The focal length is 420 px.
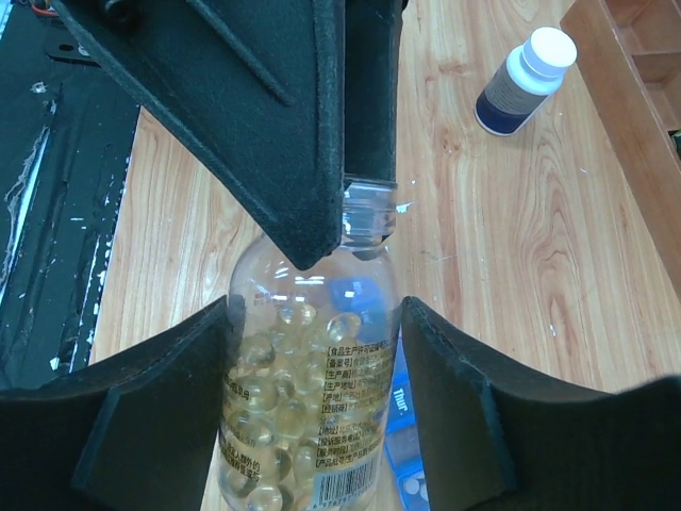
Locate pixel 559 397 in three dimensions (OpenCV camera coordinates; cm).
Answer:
(3.3, 2.1, 6.1)

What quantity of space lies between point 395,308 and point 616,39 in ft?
1.414

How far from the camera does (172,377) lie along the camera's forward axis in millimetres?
91

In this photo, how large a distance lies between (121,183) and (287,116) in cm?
28.4

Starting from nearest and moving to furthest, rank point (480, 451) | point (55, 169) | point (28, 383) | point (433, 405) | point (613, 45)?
point (480, 451) → point (433, 405) → point (28, 383) → point (55, 169) → point (613, 45)

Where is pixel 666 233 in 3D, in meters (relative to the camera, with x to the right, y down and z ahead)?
(0.297, -0.017, 0.369)

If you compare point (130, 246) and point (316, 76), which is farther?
point (130, 246)

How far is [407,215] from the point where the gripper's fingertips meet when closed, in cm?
21.9

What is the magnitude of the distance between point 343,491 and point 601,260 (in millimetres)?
354

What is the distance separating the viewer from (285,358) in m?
0.105

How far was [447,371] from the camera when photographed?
0.090 m

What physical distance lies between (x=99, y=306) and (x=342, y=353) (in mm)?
254

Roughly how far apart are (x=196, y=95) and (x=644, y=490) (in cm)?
9.7

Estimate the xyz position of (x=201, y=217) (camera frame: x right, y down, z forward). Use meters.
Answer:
(-0.106, -0.027, 0.323)

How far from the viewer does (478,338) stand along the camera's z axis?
1.074ft

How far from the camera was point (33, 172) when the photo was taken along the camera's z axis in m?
0.311

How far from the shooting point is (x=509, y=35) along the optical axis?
43.7 centimetres

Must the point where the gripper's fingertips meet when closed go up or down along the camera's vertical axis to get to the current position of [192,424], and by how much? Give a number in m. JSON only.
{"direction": "down", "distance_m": 0.023}

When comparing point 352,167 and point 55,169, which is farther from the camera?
point 55,169

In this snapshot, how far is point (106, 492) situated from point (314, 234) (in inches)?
2.34

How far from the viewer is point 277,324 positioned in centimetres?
10.5

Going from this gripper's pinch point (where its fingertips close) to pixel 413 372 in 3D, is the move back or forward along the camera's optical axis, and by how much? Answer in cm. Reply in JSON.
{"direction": "back", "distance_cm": 2.1}

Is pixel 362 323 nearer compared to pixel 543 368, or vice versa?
pixel 362 323

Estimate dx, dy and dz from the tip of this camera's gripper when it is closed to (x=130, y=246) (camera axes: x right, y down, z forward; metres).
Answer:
(-0.148, -0.024, 0.159)

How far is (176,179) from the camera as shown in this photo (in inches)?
12.97

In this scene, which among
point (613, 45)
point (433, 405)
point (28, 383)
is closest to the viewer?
point (433, 405)

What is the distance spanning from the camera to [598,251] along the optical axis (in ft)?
1.212
